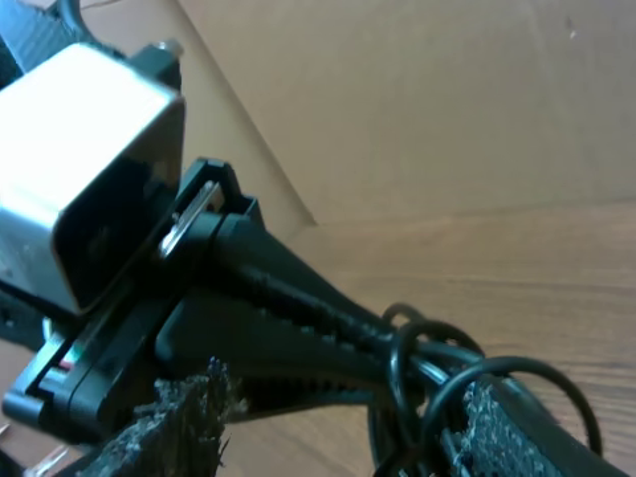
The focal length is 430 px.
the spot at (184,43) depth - 1003mm.
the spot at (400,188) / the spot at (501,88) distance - 288mm.
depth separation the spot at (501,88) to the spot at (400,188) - 255mm.
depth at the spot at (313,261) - 915mm.
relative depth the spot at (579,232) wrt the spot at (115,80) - 431mm.
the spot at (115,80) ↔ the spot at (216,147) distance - 985mm.
